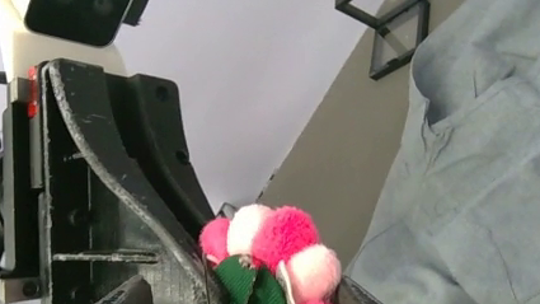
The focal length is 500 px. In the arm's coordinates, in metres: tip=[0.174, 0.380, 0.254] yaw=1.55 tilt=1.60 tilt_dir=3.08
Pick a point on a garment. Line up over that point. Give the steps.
Garment: at (511, 244)
Where the gripper would land: (240, 285)
Gap right in the image ≈ 0.005 m
Gap up in the image ≈ 0.122 m
Image right, in the arm's axes = (cos(yaw), sin(yaw)) = (cos(1.55), sin(1.55)) = (0.021, 1.000)
Image up, in the arm's axes = (-sin(yaw), cos(yaw)) = (-1.000, 0.021)
Move = gap right · image right + gap up · image up = 0.005 · (0.021, 1.000) + 0.122 · (-1.000, 0.021) = (-0.122, 0.008) m
Target = tip + move = (0.174, 0.380) + (-0.122, 0.008) = (0.052, 0.388) m
Length of the move = √((-0.122)² + 0.008²) = 0.122 m
Lined up already (within 0.02 m)? 0.122 ≥ 0.02, so no
